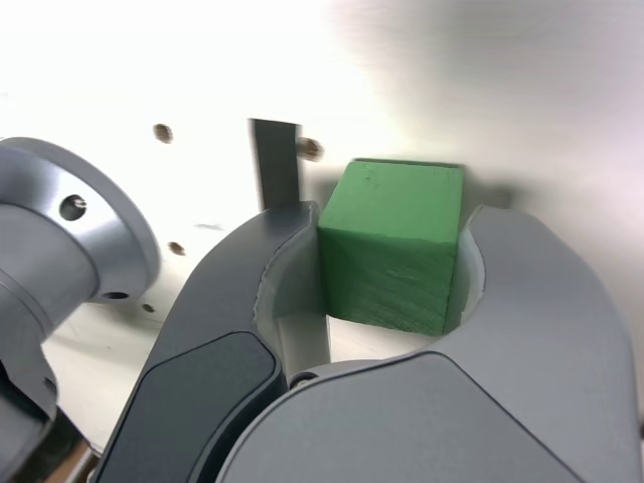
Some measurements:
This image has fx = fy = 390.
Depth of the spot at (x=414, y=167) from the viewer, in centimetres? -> around 13 cm
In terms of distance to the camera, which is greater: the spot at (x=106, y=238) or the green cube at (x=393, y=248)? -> the spot at (x=106, y=238)
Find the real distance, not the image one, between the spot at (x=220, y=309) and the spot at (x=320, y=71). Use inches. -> around 3 in
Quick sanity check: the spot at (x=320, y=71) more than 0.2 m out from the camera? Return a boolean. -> false
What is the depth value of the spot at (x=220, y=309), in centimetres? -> around 8 cm
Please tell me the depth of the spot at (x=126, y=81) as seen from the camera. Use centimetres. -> around 15 cm
